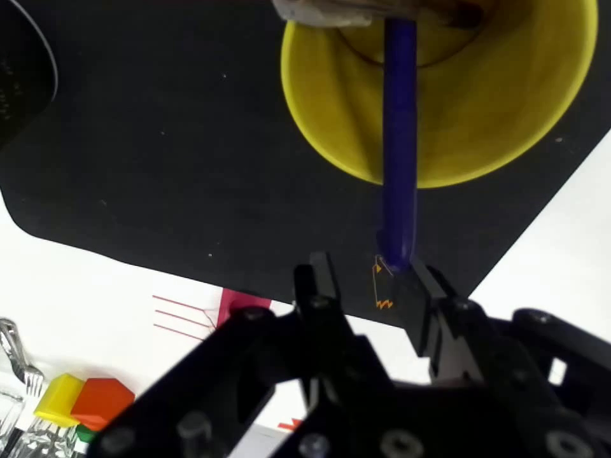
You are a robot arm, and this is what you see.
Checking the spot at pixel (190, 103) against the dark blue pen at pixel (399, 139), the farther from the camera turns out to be the spot at pixel (190, 103).
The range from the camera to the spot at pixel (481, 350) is 101 mm.
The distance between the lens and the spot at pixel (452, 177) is 153 mm.
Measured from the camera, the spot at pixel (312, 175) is 291 mm away.
